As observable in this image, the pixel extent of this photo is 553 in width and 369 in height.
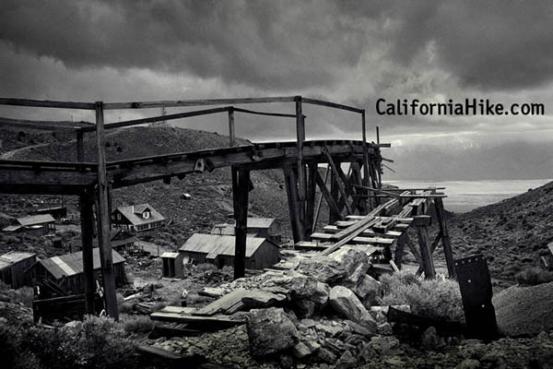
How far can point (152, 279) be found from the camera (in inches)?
1169

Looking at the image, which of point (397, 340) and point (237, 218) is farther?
point (237, 218)

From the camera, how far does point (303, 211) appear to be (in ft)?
33.3

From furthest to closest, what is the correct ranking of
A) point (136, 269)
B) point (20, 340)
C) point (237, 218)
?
point (136, 269), point (237, 218), point (20, 340)

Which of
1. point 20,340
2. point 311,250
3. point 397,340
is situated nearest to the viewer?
point 20,340

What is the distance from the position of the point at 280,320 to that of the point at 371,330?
1.32m

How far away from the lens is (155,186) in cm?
6162

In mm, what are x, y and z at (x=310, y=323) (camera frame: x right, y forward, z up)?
(384, 4469, -1582)

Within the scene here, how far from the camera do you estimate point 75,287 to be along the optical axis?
24391 millimetres

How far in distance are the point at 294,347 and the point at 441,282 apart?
9.55 feet

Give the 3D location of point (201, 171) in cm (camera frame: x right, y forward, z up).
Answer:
(-156, 812, 28)

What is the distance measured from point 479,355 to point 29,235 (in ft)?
139

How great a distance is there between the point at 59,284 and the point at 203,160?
66.9 ft

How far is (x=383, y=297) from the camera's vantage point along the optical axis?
5.72 meters

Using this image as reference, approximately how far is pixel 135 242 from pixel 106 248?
3728 cm

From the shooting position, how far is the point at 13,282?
990 inches

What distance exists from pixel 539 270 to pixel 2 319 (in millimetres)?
11192

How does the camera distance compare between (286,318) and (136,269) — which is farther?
(136,269)

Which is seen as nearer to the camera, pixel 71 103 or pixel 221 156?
pixel 71 103

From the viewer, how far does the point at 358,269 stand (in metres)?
5.89

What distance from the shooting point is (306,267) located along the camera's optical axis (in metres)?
5.82

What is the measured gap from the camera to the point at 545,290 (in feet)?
18.1

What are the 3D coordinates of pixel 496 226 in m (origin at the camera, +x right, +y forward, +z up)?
(19.29, 34.38, -3.68)
